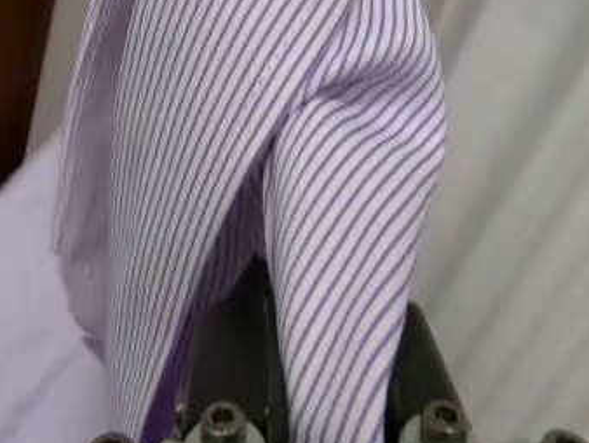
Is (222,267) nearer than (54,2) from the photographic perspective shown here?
Yes

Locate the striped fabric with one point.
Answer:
(345, 281)

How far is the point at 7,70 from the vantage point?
1.293ft

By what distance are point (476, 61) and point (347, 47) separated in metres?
0.525

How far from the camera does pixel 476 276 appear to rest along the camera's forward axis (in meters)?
0.578

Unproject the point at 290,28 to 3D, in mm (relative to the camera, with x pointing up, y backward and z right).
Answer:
(26, -107, -1)

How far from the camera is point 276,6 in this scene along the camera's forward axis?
0.107m

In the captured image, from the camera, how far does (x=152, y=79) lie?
0.396 ft

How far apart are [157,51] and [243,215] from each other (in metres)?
0.031

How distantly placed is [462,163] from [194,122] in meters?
0.525

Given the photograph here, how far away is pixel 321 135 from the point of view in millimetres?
108

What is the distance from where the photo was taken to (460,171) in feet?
1.982

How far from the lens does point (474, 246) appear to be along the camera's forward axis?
1.909 ft

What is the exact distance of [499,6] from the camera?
58.7 cm

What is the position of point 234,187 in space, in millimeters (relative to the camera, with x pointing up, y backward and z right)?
(5, -111, -12)
